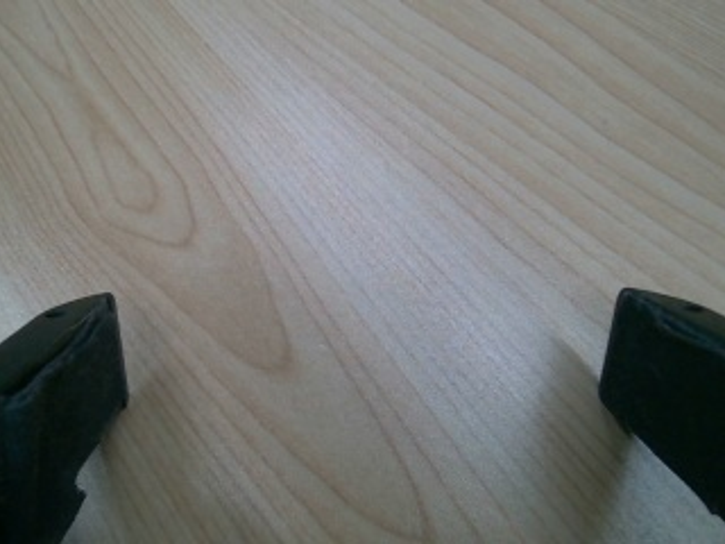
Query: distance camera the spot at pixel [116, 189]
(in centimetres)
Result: Roughly 11.3 cm from the viewpoint.
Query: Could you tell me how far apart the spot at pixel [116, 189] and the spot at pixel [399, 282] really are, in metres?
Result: It comes to 0.070 m.
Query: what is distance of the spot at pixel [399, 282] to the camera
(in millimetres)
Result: Close to 107 mm.
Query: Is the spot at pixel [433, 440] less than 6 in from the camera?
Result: yes
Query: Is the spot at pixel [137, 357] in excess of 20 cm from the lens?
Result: no
